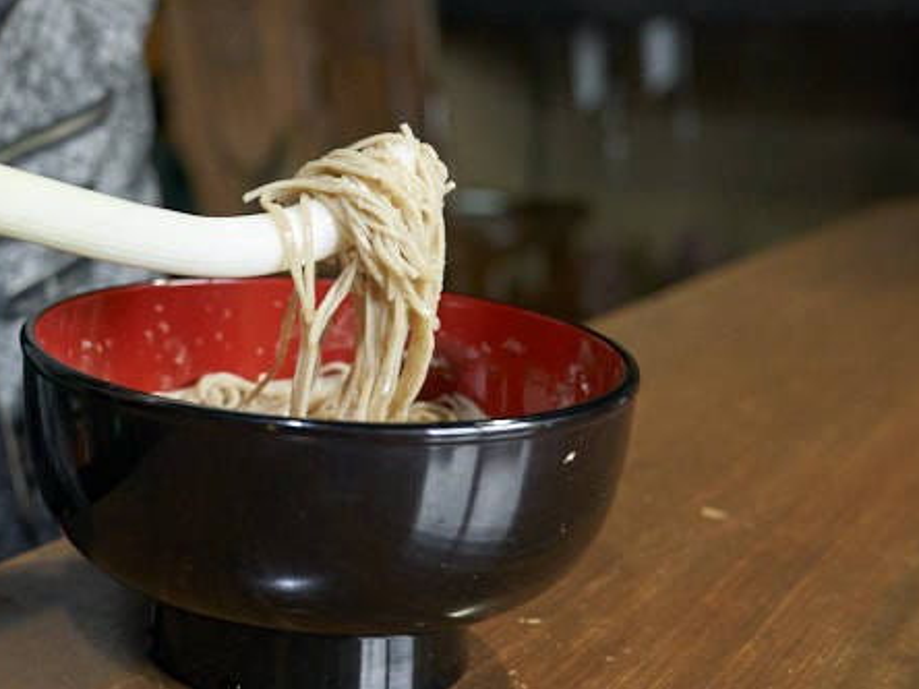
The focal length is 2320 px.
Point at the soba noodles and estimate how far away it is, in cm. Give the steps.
Pixel: (367, 276)
Edges: (325, 416), (404, 127)
Size in the image = √((404 − 325)² + (416 − 127)²) = 300 px
Real size ≈ 9.7 cm
Distance = focal length × real size ÷ size in the image = 2320 × 9.7 ÷ 300 = 75.0 cm
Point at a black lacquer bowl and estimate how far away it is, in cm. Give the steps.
Pixel: (317, 497)
Edges: (32, 464), (603, 514)
Size in the image = √((603 − 32)² + (514 − 464)²) = 573 px
Real size ≈ 16.1 cm
Distance = focal length × real size ÷ size in the image = 2320 × 16.1 ÷ 573 = 65.2 cm
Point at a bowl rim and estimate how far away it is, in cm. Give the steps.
Pixel: (342, 427)
Edges: (25, 358), (628, 402)
Size in the image = √((628 − 25)² + (402 − 358)²) = 605 px
Real size ≈ 16.5 cm
Distance = focal length × real size ÷ size in the image = 2320 × 16.5 ÷ 605 = 63.3 cm
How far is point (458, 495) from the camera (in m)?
0.630
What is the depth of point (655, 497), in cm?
85.1
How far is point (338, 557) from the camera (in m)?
0.634
